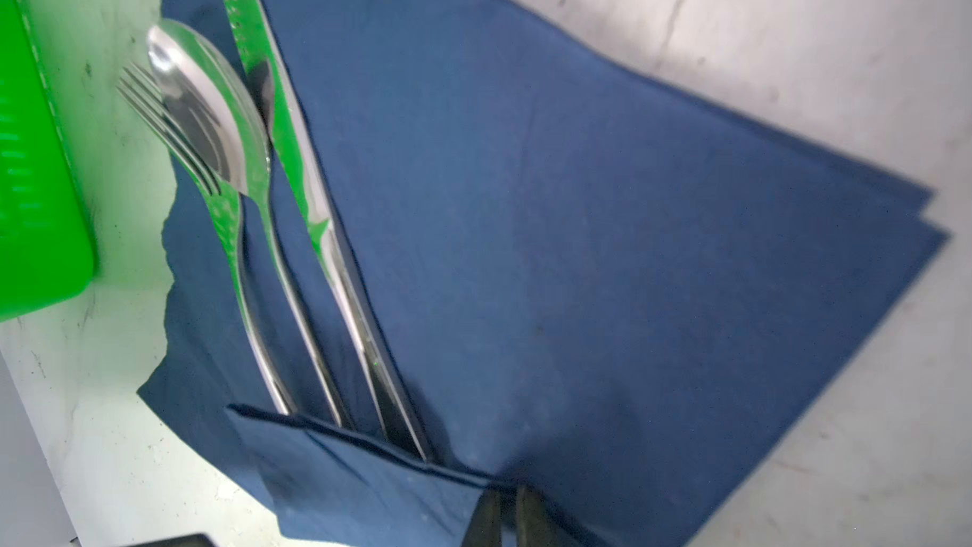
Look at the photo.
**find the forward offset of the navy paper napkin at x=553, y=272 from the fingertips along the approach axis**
0.010 m

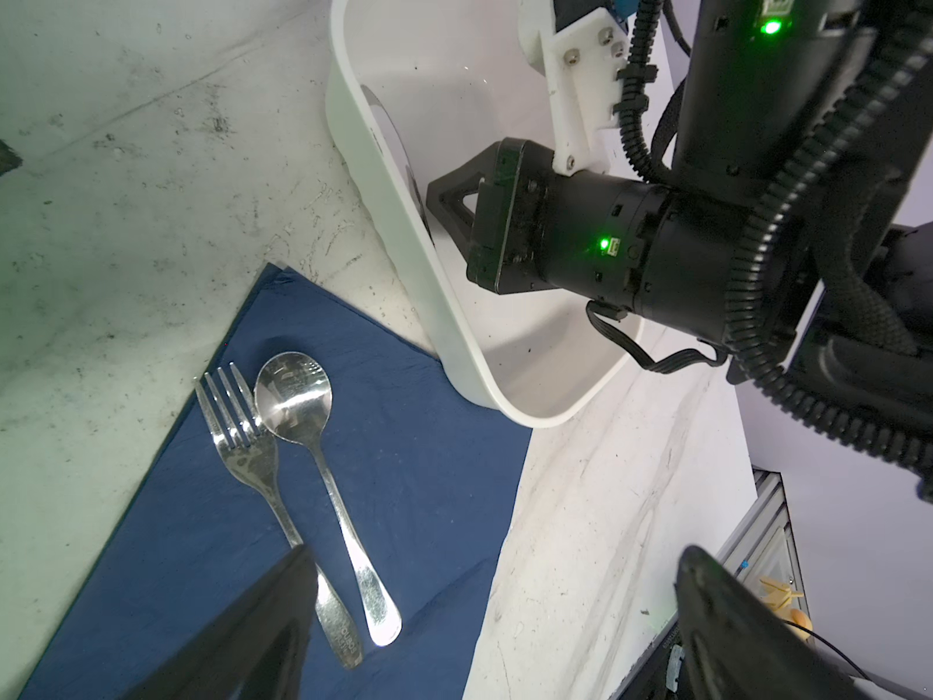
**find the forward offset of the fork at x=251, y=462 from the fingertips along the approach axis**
0.090 m

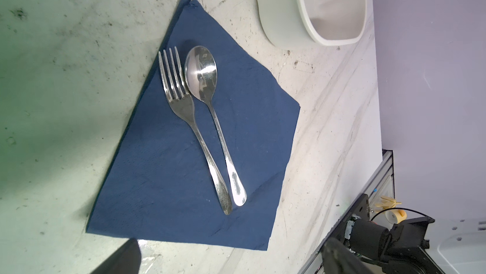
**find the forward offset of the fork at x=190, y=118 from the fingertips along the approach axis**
0.114 m

